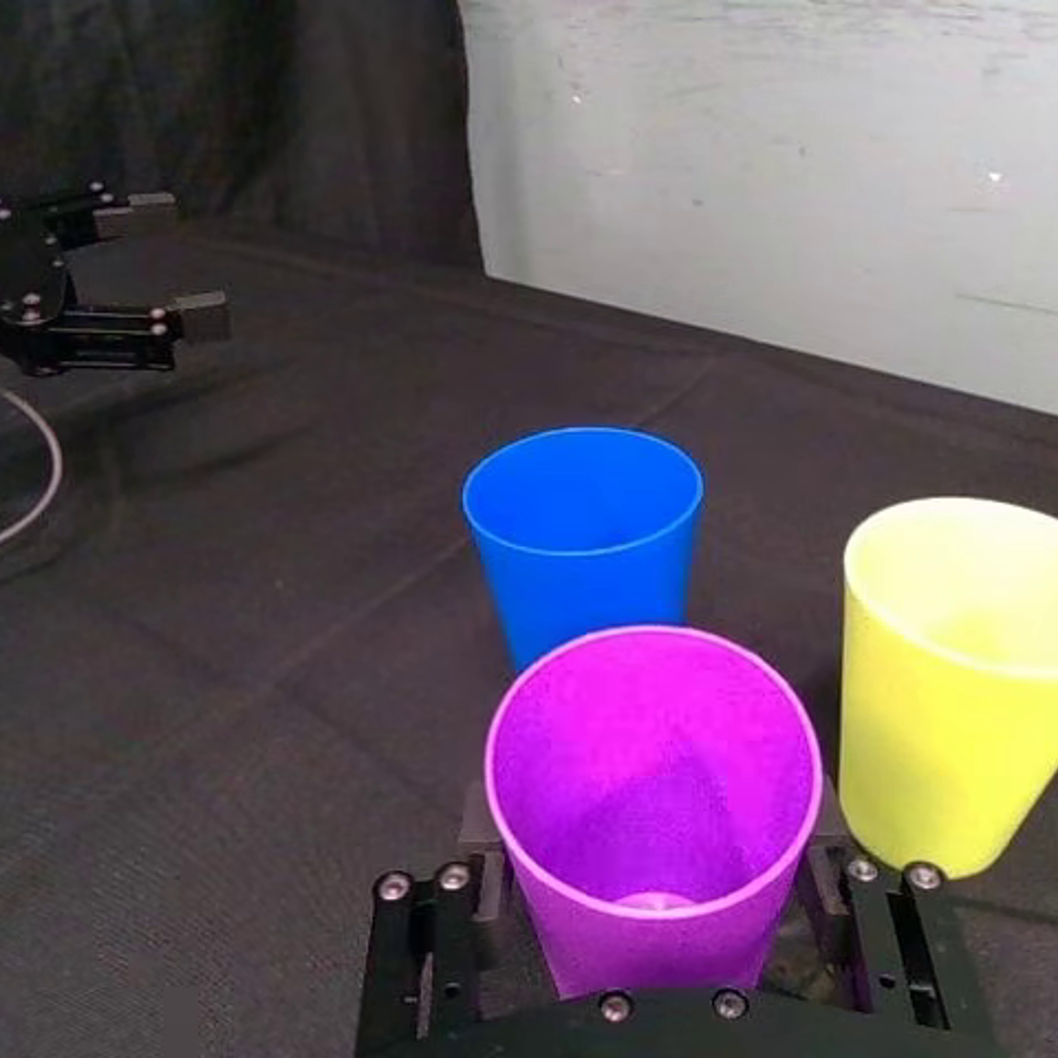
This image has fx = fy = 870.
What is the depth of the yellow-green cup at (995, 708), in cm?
21.9
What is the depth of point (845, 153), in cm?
68.3
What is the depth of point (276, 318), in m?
0.577
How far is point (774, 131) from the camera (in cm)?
71.3
